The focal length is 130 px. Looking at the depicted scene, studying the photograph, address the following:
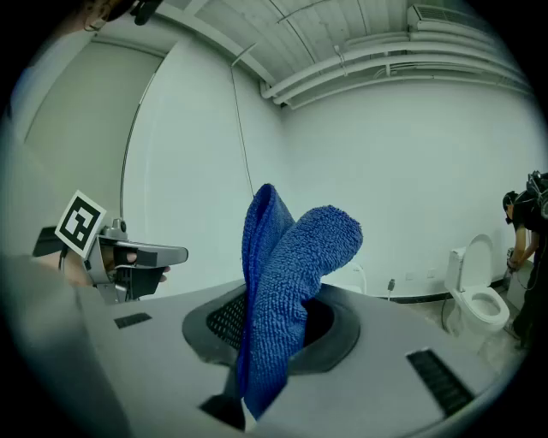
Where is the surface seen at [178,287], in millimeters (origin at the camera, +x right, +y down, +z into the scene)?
(-453, 331, 485)

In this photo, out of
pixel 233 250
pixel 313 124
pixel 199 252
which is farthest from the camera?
pixel 313 124

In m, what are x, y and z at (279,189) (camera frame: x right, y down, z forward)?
(0.053, -0.290, 1.333)

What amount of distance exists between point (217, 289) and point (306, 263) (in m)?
0.063

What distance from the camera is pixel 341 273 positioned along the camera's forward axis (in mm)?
1045

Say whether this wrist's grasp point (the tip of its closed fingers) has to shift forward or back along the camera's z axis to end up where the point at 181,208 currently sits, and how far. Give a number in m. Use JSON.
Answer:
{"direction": "forward", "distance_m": 0.443}

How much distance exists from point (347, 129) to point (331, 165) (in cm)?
46.1

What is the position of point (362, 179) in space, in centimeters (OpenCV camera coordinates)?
(90.5, -39.0, 115.3)

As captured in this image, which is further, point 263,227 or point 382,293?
point 382,293

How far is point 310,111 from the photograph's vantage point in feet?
4.480

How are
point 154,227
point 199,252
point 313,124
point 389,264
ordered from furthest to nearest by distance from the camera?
point 313,124 > point 389,264 > point 199,252 > point 154,227

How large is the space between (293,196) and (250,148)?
0.806 m

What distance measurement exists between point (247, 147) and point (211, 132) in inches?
12.93

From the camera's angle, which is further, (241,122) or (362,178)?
(362,178)

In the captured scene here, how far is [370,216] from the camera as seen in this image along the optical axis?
113.9 cm

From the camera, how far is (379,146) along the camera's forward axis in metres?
1.009

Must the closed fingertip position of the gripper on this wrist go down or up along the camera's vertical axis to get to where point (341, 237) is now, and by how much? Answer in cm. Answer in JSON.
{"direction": "up", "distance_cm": 4.1}

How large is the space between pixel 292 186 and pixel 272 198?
5.188 ft

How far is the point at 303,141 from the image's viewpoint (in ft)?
4.811

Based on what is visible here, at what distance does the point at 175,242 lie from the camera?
19.95 inches

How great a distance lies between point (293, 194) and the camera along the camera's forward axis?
63.10 inches

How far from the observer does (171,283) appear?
0.462 meters

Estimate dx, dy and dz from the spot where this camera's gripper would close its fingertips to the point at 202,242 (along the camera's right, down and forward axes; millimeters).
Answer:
(-373, 81, 519)

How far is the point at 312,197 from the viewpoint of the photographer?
1.477m

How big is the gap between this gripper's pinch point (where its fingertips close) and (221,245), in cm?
69.6

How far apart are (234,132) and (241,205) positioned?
22.48 inches
